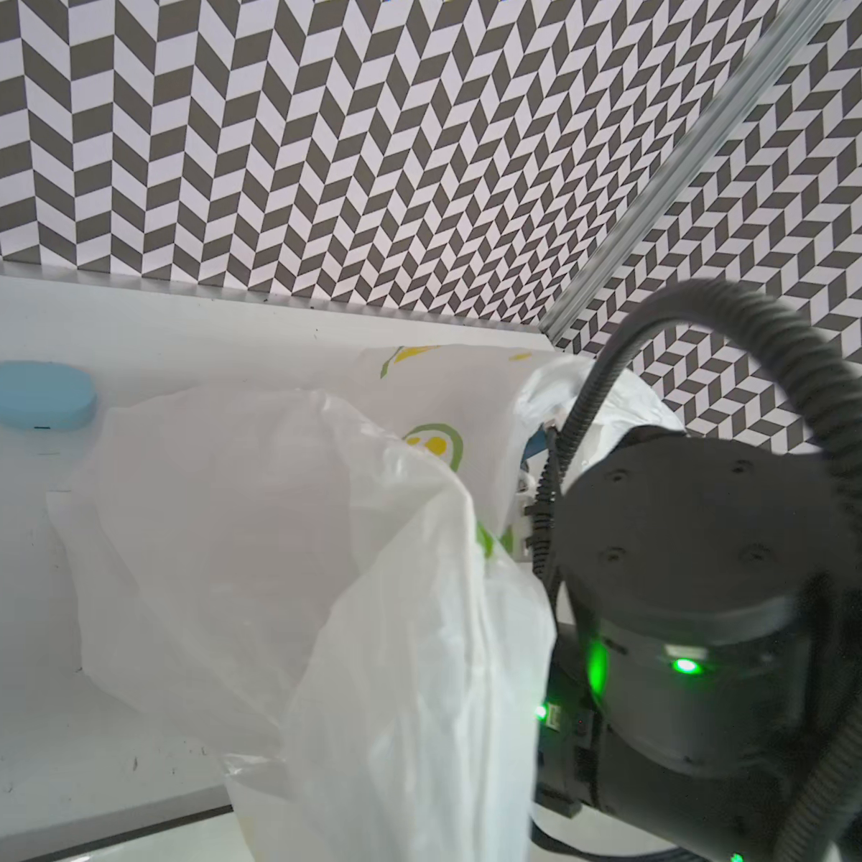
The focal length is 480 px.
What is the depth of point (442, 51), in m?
0.407
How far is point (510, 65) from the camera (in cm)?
44.1
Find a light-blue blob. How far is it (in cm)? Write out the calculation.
Position in the image: (36, 394)
Opposite edges: (39, 361), (39, 429)
Apparent size = 429 − 361 = 68 px
Physical size ≈ 4.9 cm
Distance = focal length × physical size ÷ apparent size = 480 × 4.9 ÷ 68 = 34.6 cm
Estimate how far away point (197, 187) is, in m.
0.415
